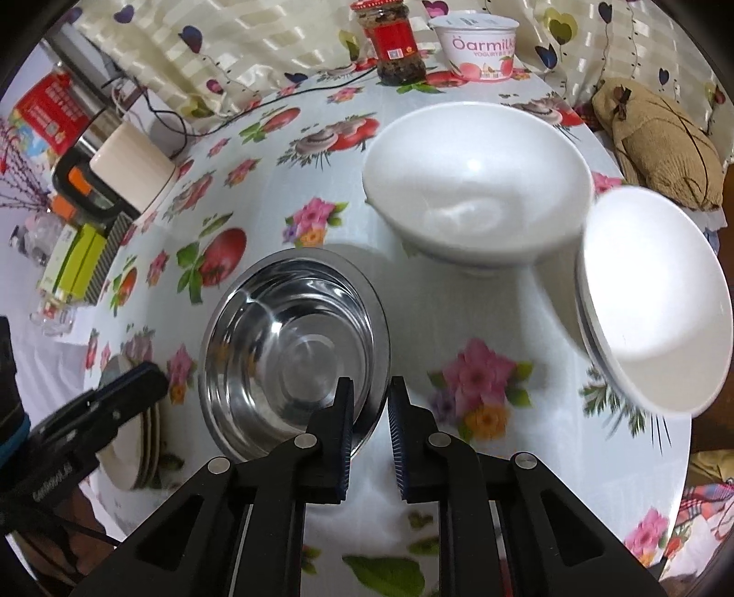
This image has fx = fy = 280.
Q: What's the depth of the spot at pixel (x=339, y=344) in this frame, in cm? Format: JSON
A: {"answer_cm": 16.3}
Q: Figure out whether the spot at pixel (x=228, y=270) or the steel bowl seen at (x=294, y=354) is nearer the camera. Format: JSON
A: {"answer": "steel bowl seen at (x=294, y=354)"}
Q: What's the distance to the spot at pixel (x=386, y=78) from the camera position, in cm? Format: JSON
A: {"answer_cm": 27.8}
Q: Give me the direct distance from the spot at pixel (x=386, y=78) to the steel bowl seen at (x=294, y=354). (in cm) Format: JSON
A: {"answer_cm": 35.8}
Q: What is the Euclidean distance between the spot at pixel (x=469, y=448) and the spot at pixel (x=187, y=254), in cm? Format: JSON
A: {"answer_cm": 33.0}
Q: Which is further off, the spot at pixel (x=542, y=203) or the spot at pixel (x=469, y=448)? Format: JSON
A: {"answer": "spot at pixel (x=542, y=203)"}
